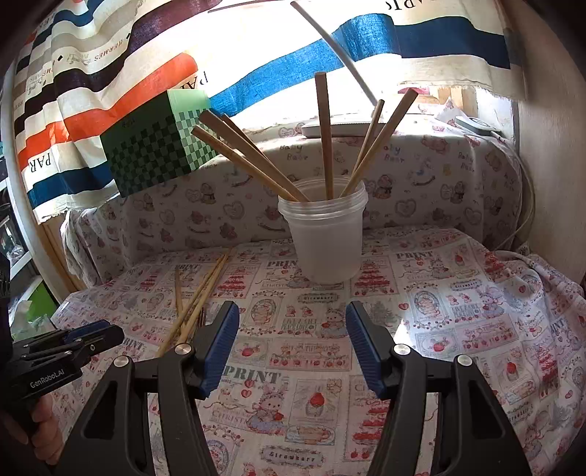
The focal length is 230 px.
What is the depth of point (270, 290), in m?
0.27
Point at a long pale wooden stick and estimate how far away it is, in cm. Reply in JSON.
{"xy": [218, 146], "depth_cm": 16.2}
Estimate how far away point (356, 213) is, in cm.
21.1
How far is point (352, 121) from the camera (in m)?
0.26
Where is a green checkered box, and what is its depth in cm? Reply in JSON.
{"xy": [151, 147], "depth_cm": 26.4}
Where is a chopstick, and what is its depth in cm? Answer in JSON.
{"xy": [410, 96], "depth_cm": 11.0}
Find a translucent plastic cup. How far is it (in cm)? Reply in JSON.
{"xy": [326, 229], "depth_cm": 21.3}
